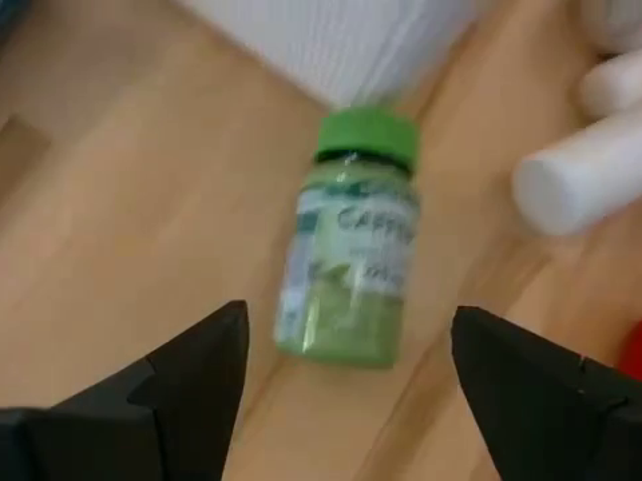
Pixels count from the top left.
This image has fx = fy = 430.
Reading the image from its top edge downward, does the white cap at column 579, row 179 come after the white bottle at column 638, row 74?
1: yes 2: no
1

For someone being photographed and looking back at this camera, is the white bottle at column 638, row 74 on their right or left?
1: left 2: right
1

